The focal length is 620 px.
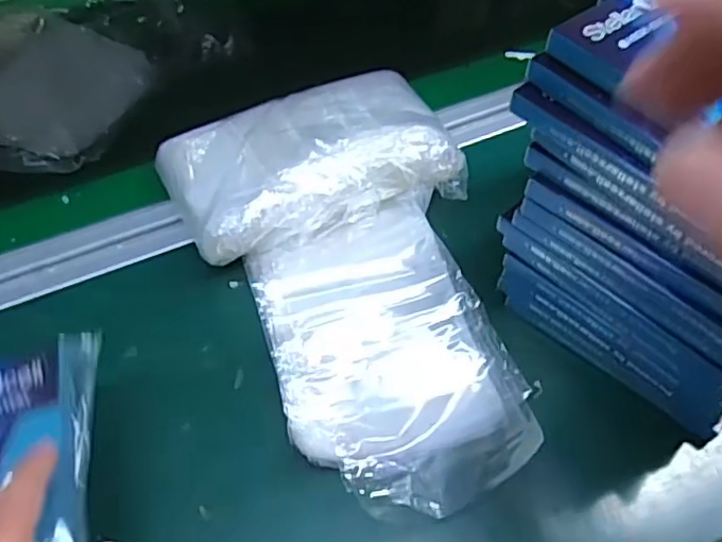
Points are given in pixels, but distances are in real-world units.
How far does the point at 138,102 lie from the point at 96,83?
0.033 m

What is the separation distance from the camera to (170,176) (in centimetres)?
41.6

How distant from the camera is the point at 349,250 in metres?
0.391

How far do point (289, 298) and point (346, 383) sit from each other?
6.7 centimetres

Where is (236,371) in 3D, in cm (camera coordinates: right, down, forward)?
(-7.1, 5.8, 35.9)

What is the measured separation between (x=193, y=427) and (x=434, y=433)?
0.130 metres

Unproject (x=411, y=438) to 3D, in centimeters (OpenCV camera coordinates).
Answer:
(2.6, 8.7, 32.1)

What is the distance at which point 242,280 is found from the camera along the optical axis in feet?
1.287

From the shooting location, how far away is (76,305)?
386mm

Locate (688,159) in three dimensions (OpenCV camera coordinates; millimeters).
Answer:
(65, -22, 120)

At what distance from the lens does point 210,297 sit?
0.388 m

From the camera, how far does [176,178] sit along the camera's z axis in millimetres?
406

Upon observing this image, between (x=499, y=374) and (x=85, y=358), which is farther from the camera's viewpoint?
(x=499, y=374)

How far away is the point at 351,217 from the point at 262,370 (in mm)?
108

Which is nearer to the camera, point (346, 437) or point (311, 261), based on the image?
point (346, 437)

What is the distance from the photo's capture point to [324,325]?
1.199 feet

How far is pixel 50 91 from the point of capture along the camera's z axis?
1.426 ft

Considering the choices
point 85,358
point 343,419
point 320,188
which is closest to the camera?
point 85,358

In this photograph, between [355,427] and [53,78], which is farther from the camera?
[53,78]

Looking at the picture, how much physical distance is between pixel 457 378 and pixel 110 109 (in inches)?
12.05

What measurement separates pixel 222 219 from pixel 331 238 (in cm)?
6.8

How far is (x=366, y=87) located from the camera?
1.465 ft

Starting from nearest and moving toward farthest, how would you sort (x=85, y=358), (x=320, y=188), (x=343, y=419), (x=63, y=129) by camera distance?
(x=85, y=358) → (x=343, y=419) → (x=320, y=188) → (x=63, y=129)
